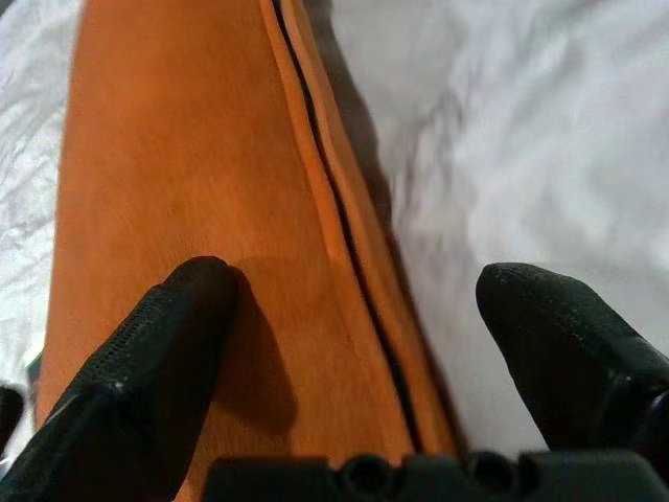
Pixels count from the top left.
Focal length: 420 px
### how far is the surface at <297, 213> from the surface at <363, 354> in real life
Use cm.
4.0cm

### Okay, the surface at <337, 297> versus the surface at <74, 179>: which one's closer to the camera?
the surface at <337, 297>

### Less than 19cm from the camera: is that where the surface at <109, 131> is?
yes

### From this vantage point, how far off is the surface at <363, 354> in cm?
9.0cm

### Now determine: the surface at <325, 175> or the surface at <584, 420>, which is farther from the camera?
the surface at <325, 175>

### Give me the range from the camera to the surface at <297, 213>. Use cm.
10.9cm

